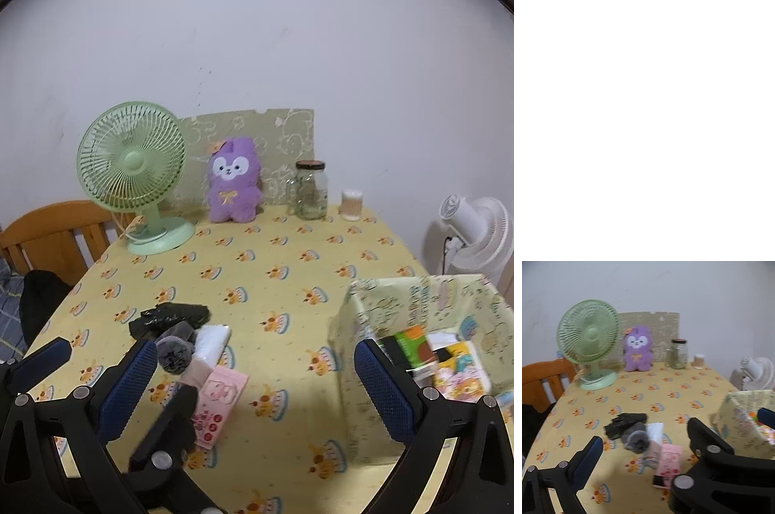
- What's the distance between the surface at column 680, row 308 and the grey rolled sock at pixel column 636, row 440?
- Estimated: 0.659 meters.
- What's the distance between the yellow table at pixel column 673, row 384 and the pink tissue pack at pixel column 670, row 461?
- Estimated: 0.317 meters.
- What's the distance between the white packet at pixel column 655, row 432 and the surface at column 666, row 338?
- Estimated: 0.539 meters.
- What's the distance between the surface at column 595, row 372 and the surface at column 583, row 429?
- Estimated: 0.280 meters.
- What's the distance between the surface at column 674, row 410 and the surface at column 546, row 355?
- Estimated: 0.751 meters.
